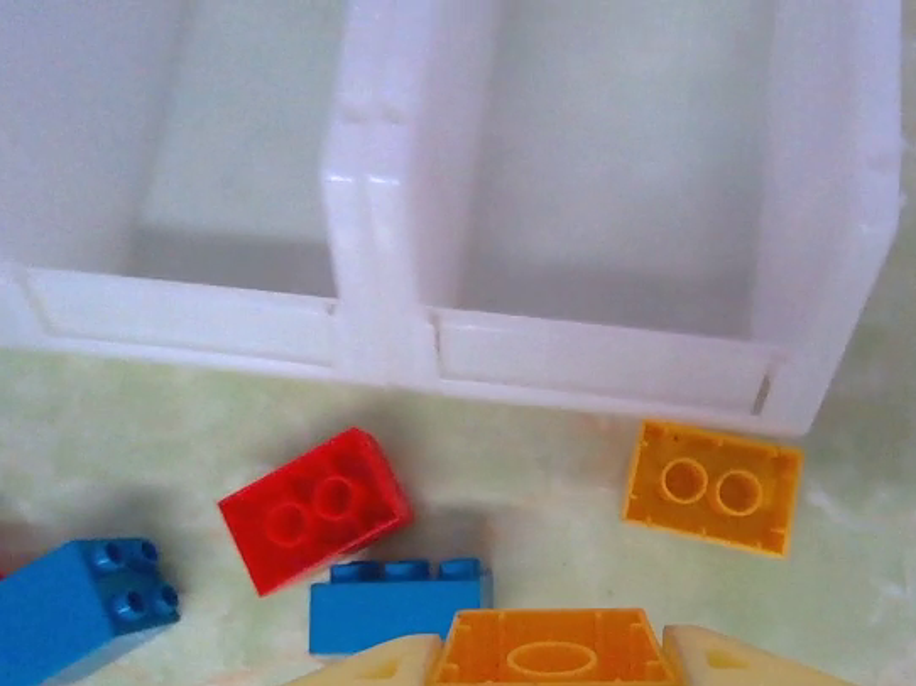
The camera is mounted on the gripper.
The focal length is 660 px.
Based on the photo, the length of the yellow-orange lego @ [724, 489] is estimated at 4.7 cm.
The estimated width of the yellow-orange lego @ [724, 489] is 3.0 cm.
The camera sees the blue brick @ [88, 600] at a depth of 18.5 cm.
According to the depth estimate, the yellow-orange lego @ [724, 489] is 19.6 cm from the camera.
